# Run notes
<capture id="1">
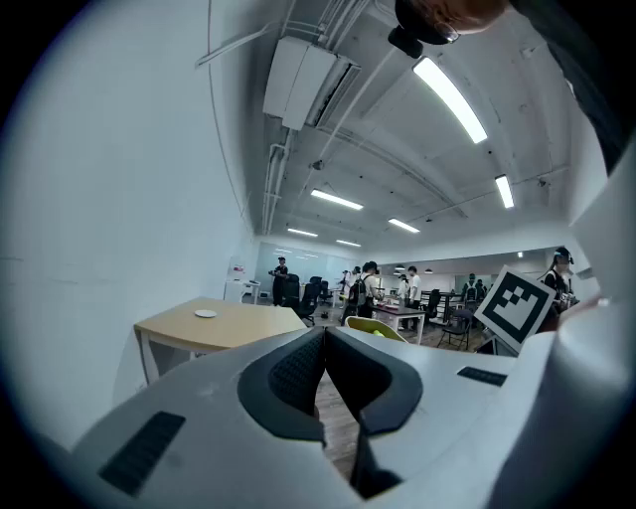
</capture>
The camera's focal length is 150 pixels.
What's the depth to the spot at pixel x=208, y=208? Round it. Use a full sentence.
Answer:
Measured from the camera, the spot at pixel x=208, y=208 is 4 feet away.
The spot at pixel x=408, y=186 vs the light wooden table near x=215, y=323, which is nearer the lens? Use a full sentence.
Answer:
In the comparison between the spot at pixel x=408, y=186 and the light wooden table near x=215, y=323, the closer to the camera is the light wooden table near x=215, y=323.
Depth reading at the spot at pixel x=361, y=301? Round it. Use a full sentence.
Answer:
Relative to the camera, the spot at pixel x=361, y=301 sits at a depth of 7 feet.
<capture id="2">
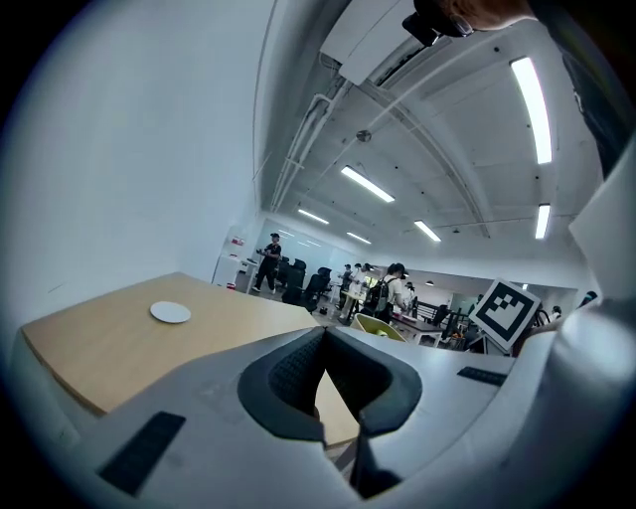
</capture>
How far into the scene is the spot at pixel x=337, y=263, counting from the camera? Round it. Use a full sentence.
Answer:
The distance from the camera to the spot at pixel x=337, y=263 is 16 feet.
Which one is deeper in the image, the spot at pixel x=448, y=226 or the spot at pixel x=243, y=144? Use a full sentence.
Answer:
As for the spot at pixel x=243, y=144 and the spot at pixel x=448, y=226, the farther away is the spot at pixel x=448, y=226.
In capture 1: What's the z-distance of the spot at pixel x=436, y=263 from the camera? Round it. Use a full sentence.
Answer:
The spot at pixel x=436, y=263 appears at a camera distance of 15 feet.
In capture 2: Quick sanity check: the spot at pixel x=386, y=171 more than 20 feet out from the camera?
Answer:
no
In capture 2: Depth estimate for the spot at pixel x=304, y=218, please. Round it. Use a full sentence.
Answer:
Relative to the camera, the spot at pixel x=304, y=218 sits at a depth of 16 feet.
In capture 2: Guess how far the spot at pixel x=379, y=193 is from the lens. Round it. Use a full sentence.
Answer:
The distance between the camera and the spot at pixel x=379, y=193 comes out to 8 feet.
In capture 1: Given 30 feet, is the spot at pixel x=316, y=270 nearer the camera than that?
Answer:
yes
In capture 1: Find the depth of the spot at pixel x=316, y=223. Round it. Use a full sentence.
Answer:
The spot at pixel x=316, y=223 has a depth from the camera of 18 feet.
